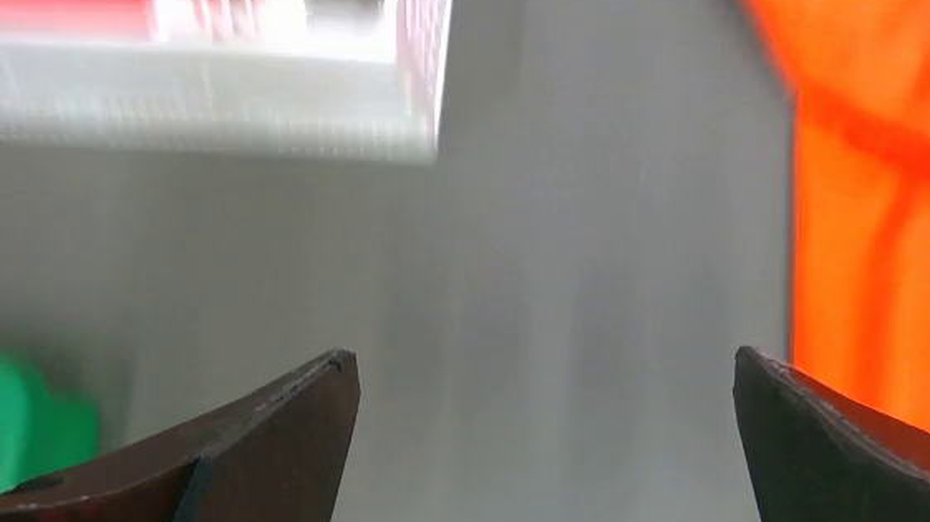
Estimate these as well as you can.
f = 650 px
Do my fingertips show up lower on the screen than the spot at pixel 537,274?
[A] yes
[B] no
[A]
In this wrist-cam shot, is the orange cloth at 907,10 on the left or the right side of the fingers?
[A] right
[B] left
[A]
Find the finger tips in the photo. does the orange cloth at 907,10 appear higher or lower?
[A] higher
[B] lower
[A]
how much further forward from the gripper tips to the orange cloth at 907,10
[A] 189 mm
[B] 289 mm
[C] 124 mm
[A]
